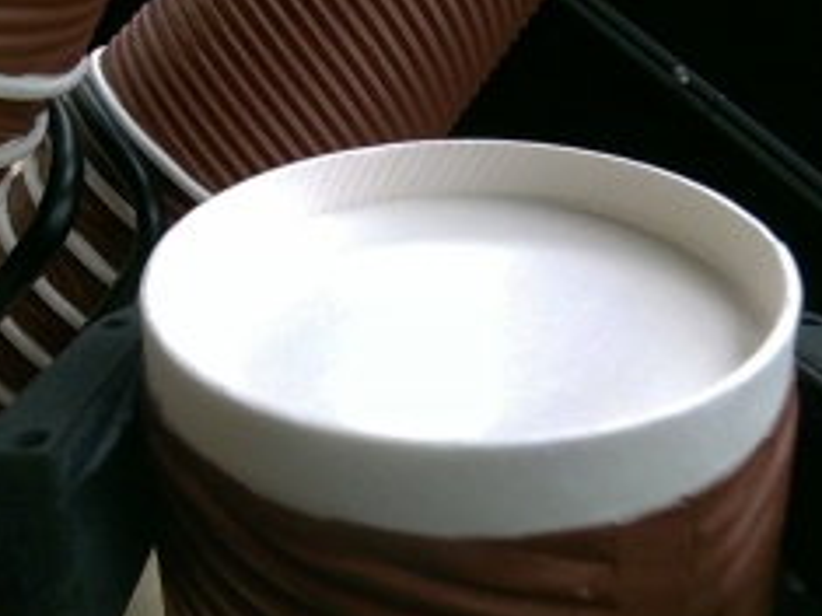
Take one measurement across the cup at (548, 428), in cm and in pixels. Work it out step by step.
Actual size ~ 5.9 cm
Edges: (152, 428), (792, 428)
Size in the image = 792 - 152 = 640 px
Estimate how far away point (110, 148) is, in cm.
16.5
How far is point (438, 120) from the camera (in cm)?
19.0
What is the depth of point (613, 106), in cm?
120.9
